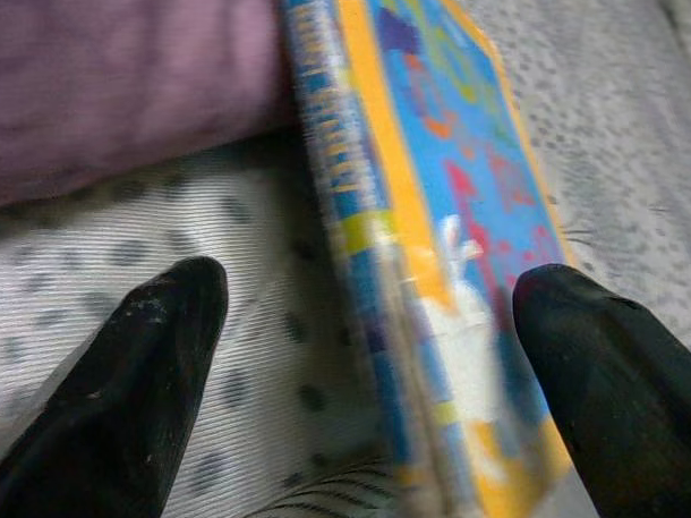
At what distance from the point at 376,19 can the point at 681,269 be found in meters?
0.26

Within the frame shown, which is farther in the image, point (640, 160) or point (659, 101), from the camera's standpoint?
point (659, 101)

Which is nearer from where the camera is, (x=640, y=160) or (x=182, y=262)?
(x=182, y=262)

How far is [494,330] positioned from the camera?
0.10 m

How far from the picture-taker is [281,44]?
3.96 inches

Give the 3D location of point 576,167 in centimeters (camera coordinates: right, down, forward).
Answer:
(12.3, -4.9, 24.6)

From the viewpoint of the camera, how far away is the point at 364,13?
110mm

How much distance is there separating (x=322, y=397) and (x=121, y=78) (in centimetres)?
8.5

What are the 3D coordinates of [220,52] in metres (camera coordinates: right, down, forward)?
(-0.025, -0.041, 0.091)

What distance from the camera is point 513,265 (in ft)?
0.42

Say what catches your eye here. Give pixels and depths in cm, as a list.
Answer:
- book (429,234): 9.5 cm

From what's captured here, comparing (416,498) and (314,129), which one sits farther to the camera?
(314,129)

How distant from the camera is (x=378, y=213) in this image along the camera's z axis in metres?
0.09

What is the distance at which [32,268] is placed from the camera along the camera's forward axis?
9.6cm

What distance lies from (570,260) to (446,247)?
0.359 feet

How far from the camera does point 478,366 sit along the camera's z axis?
0.09m

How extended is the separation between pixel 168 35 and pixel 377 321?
0.06 meters

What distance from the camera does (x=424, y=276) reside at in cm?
8.6
